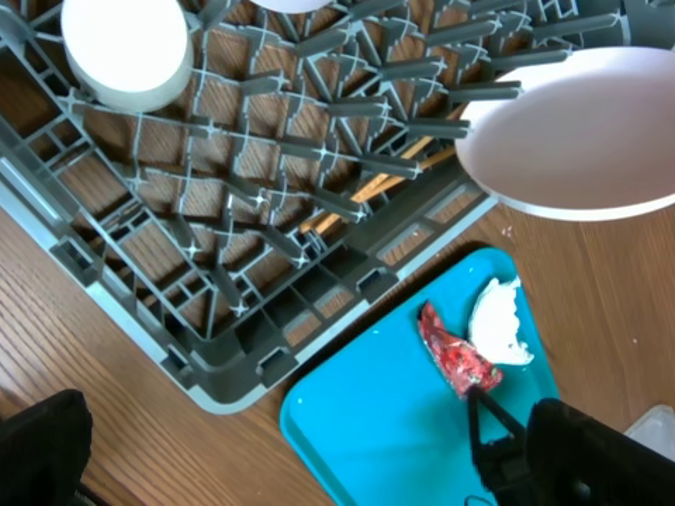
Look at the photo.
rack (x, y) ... <227, 283>
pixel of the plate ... <605, 134>
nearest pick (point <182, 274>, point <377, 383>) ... point <182, 274>
